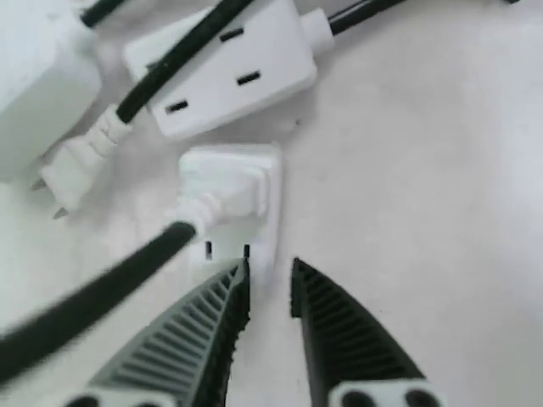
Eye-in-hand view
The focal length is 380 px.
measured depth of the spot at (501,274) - 0.136 meters
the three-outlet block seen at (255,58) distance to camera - 0.106 meters
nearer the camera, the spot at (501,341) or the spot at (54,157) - the spot at (54,157)
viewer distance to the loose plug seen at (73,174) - 0.124 meters
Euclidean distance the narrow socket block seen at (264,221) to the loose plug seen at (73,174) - 0.063 meters
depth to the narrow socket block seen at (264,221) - 0.124 meters
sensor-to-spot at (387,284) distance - 0.140 meters
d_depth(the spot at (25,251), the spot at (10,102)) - 0.041 meters
